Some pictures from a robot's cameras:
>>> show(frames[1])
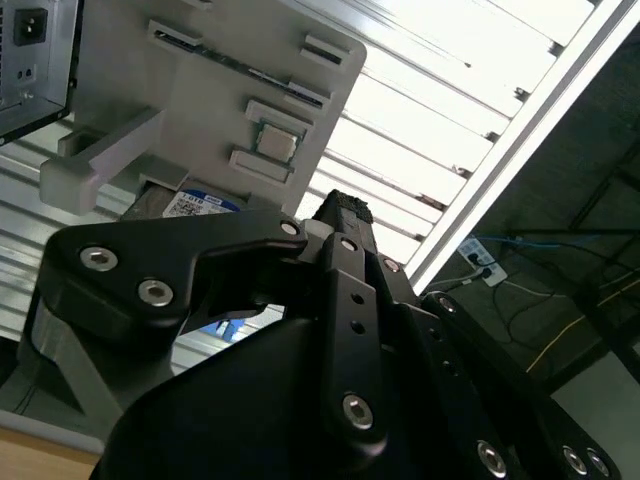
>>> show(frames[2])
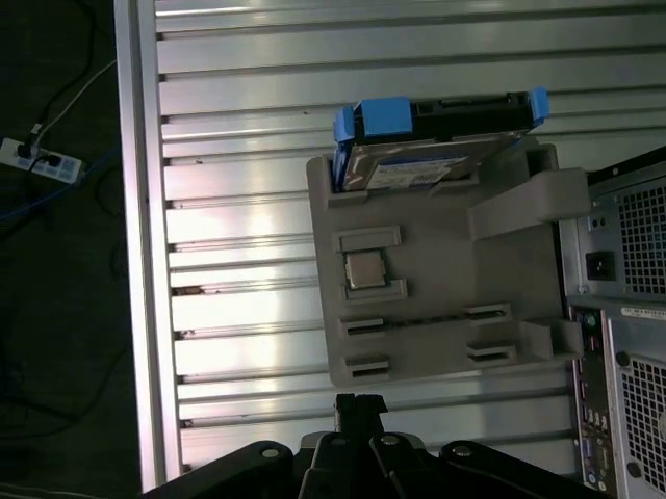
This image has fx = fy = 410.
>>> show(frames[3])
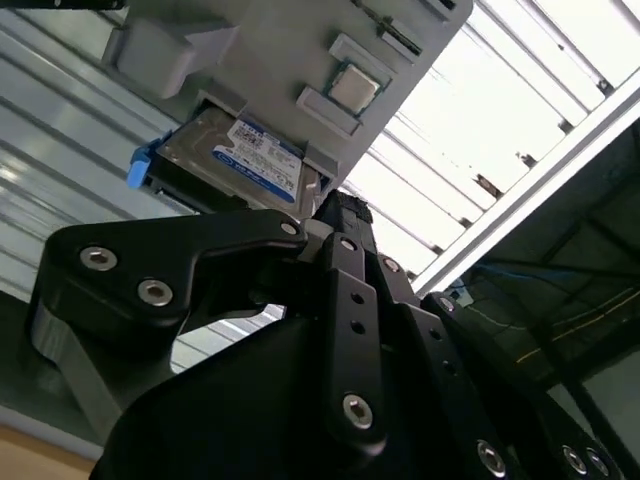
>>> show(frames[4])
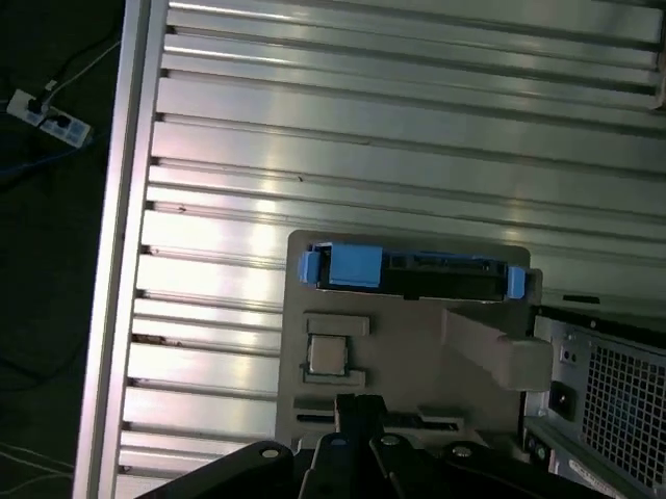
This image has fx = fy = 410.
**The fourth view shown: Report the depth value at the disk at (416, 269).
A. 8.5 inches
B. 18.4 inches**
A

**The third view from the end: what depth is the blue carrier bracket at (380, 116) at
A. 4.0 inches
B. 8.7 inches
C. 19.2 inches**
B

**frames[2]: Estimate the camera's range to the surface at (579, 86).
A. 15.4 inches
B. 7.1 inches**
A

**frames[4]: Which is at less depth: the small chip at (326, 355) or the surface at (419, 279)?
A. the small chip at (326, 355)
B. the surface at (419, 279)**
B

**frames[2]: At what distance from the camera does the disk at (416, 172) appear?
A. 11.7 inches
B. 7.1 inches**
A

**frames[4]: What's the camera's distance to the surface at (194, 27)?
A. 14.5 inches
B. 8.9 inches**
A

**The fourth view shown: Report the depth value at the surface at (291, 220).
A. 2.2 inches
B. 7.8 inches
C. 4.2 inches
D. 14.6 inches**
D

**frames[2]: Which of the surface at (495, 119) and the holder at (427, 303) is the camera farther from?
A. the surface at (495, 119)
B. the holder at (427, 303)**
B

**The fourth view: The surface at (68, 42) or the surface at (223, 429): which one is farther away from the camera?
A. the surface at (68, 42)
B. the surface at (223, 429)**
A

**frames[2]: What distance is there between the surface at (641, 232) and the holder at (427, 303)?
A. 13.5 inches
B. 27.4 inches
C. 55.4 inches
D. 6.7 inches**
D

